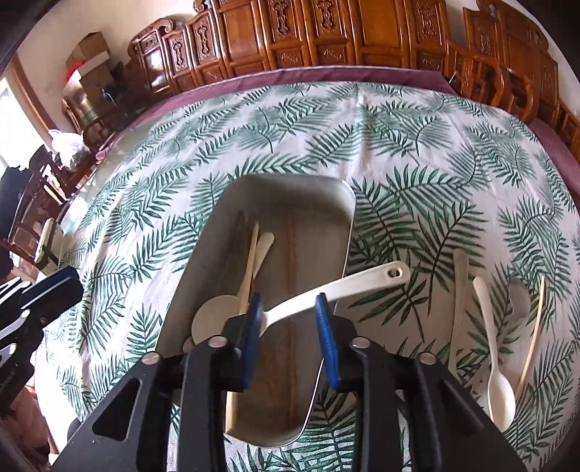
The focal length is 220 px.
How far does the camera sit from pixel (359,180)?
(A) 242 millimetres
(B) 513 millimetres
(A)
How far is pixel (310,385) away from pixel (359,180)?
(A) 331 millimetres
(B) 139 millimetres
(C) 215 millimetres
(C)
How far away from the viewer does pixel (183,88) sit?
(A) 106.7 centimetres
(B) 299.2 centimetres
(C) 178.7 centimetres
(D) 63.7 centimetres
(A)
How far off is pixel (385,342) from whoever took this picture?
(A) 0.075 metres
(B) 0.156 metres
(B)
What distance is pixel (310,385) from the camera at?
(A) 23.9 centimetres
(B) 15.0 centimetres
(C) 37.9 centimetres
(B)
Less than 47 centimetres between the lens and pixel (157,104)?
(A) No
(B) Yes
(A)
